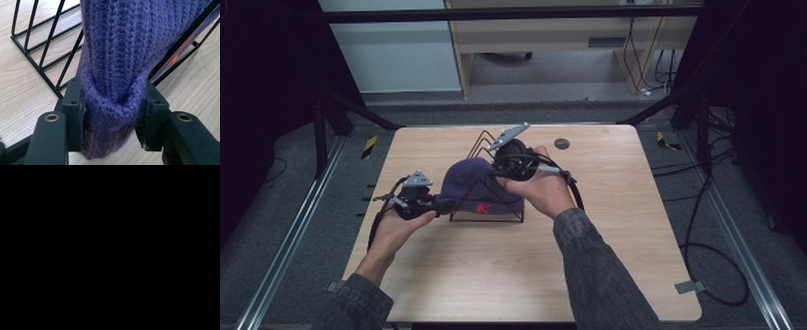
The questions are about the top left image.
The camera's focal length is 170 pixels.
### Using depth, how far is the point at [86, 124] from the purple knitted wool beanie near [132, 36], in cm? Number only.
4.6

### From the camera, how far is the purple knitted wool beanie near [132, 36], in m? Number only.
0.069

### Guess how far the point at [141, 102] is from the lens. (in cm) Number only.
7.9

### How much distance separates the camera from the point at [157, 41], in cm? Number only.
7.4

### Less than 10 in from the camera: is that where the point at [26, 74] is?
yes

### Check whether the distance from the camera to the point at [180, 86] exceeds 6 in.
yes

